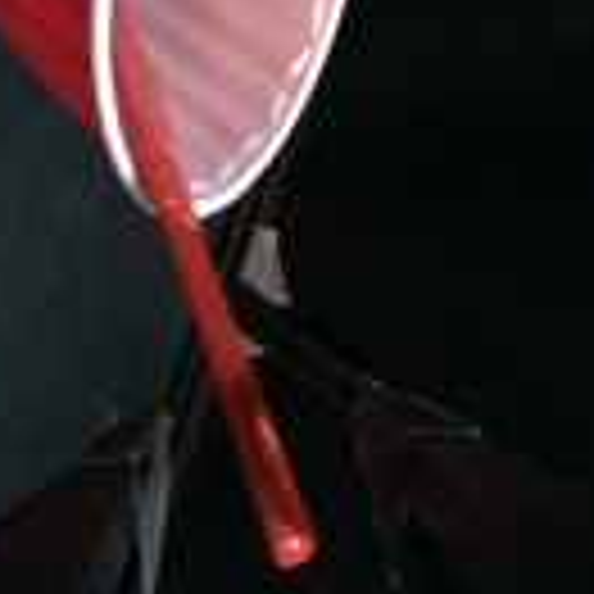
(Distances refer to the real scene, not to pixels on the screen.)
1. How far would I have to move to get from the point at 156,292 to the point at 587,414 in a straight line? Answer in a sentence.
distance from the point at 156,292 to the point at 587,414 is roughly 237 mm
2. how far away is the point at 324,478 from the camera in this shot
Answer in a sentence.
As far as I can tell, the point at 324,478 is 446 mm from the camera.
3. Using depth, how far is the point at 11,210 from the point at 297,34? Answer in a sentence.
The vector from the point at 11,210 to the point at 297,34 has a length of 145 mm.
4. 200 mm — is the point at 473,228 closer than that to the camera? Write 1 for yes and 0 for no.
0
